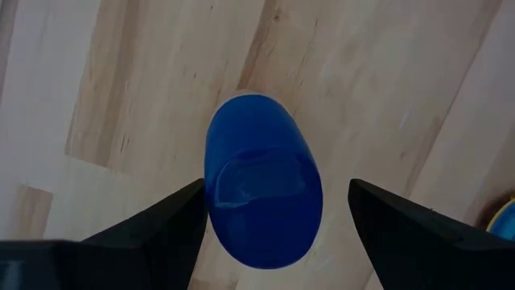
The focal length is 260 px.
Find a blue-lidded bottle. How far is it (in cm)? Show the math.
Position in the image: (263, 186)
Edges: (206, 192), (317, 169)
Span in the image = sqrt((317 - 206)**2 + (192 - 169)**2) = 113 px
Real span ~ 3.8 cm
Distance from the camera = focal length * real span / span in the image = 260 * 3.8 / 113 = 8.7 cm
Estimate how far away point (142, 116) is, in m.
0.167
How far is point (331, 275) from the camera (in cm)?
19.2
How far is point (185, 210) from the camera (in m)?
0.079
